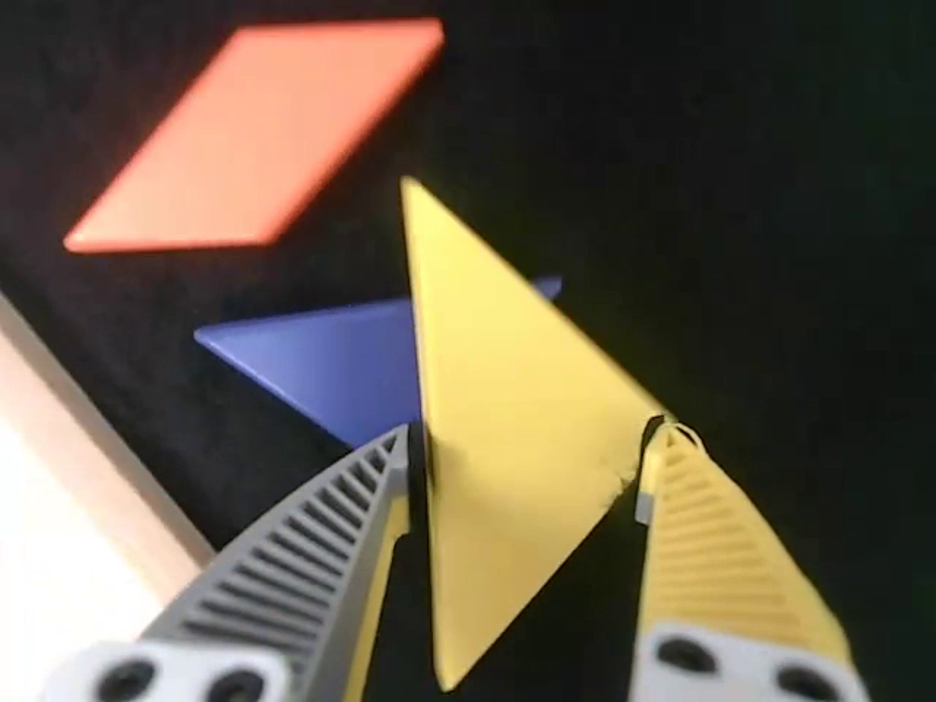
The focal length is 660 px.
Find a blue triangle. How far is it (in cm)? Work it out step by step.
Position in the image: (329, 366)
Edges: (302, 313), (318, 424)
Size in the image = √((318 − 302)² + (424 − 313)²) = 112 px
Physical size ≈ 2.2 cm
Depth = focal length × physical size / size in the image = 660 × 2.2 / 112 = 13.0 cm
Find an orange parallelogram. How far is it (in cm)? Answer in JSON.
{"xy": [256, 133], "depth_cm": 12.2}
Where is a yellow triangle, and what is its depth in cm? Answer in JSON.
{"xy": [497, 483], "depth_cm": 12.6}
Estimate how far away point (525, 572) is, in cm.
12.9
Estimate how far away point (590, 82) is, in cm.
13.1
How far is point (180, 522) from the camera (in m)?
0.13
